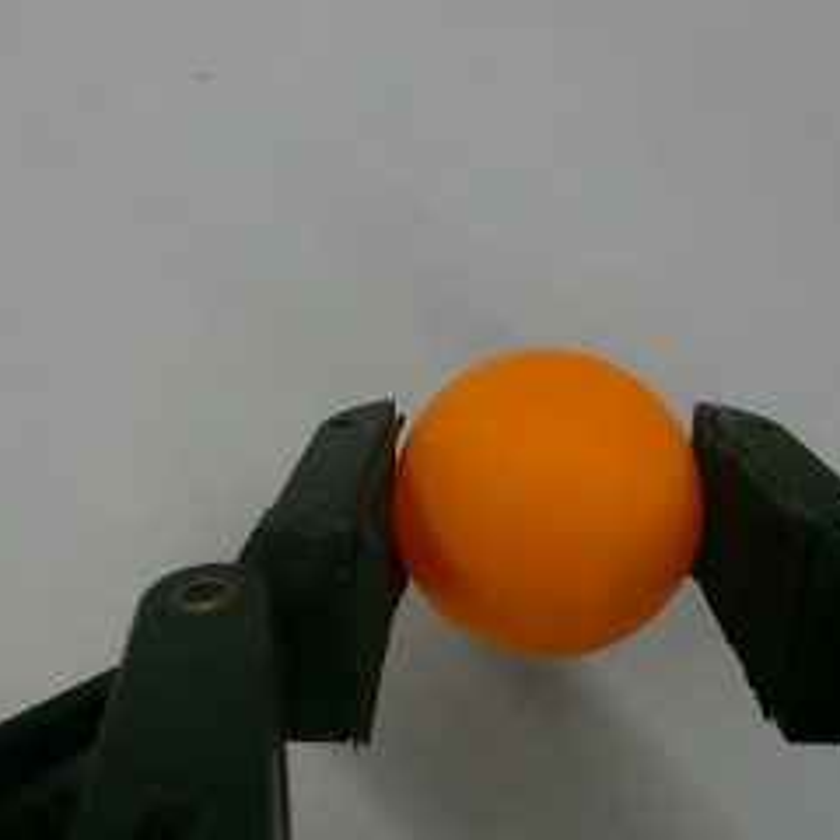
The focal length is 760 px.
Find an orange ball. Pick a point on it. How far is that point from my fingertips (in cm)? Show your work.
Where the fingertips would meet: at (541, 463), depth ≈ 11.2 cm
Orange ball: at (547, 470), depth ≈ 7.7 cm
Ahead = object depth − fingertip depth = 7.7 − 11.2 = -3.5 cm
Right of the fingertips ≈ -0.2 cm
Down from the fingertips ≈ -0.1 cm
Straight-line distance = √(ahead² + right² + down²) = √((-3.5)² + (-0.2)² + (-0.1)²) = 3.5 cm
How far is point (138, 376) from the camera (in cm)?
15.2
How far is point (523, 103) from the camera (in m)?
0.19
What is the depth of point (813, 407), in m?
0.17
